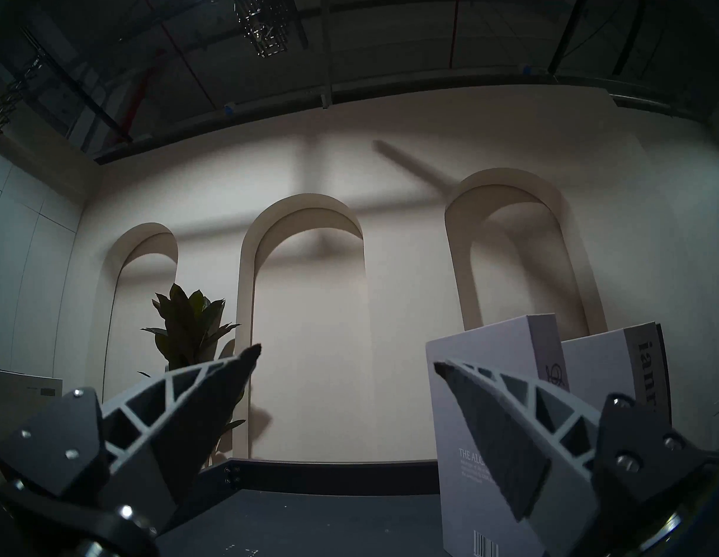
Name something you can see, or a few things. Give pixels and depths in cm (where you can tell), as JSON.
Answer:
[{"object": "barcode", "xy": [486, 550], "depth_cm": 21.2}, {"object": "grey book", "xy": [476, 459]}]

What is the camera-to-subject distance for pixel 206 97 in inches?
142.86

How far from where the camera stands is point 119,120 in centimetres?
304.8

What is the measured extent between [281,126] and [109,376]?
7.660 feet

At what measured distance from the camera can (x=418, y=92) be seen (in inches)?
80.98

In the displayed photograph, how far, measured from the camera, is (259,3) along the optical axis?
0.754m

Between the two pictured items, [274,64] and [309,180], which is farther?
[274,64]

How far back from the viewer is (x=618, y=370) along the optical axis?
0.199 metres

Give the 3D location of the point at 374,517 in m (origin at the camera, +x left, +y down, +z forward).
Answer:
(-0.023, 0.340, 0.367)

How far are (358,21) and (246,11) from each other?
309.7cm

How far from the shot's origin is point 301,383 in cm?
169.5

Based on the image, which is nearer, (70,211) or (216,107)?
(70,211)

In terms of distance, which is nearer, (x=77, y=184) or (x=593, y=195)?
(x=593, y=195)

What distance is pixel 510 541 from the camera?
18.8 cm

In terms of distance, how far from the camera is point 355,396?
5.352 ft

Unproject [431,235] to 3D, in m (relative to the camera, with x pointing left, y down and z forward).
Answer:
(-0.423, -0.253, 1.681)

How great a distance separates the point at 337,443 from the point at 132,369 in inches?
62.35

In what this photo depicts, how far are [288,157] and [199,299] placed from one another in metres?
1.189
